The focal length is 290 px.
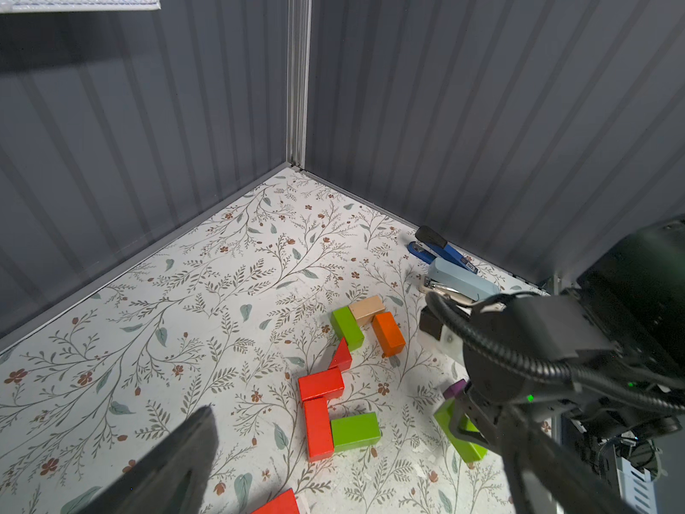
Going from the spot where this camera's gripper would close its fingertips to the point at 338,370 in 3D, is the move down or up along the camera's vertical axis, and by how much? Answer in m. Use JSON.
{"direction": "down", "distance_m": 0.100}

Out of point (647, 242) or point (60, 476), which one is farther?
point (60, 476)

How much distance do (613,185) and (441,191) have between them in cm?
31.4

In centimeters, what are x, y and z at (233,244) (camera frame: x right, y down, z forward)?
(-21.1, -2.2, 57.2)

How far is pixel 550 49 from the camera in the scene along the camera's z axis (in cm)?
45.3

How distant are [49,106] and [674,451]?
97.7cm

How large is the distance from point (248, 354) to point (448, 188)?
0.54 m

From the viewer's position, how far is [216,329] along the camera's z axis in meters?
0.45

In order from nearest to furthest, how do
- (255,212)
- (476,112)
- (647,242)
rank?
1. (647,242)
2. (476,112)
3. (255,212)

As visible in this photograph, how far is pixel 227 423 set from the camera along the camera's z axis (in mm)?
374

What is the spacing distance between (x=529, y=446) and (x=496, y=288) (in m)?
0.52

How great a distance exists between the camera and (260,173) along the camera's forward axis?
30.07 inches

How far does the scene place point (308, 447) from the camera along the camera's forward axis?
34.7 centimetres

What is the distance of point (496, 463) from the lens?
1.249 feet

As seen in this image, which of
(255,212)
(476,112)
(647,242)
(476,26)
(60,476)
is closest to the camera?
(647,242)

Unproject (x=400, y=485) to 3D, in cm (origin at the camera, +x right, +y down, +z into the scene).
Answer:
(7.2, 26.4, 35.3)

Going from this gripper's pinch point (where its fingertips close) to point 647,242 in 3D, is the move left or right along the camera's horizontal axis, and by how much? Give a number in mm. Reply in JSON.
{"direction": "right", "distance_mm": 190}

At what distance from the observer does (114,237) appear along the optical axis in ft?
1.65

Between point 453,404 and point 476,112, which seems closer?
point 453,404

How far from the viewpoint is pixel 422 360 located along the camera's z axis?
46.7 cm

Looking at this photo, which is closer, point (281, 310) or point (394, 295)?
point (281, 310)

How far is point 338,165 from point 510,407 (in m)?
0.76

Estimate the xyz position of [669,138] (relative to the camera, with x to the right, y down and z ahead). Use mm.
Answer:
(523, -177, 435)

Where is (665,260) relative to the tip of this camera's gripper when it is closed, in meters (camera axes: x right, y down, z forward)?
(0.191, -0.048, 0.070)

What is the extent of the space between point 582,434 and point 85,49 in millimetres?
839

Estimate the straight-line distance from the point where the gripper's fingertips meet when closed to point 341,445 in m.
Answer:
0.30

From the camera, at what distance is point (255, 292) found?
0.51m
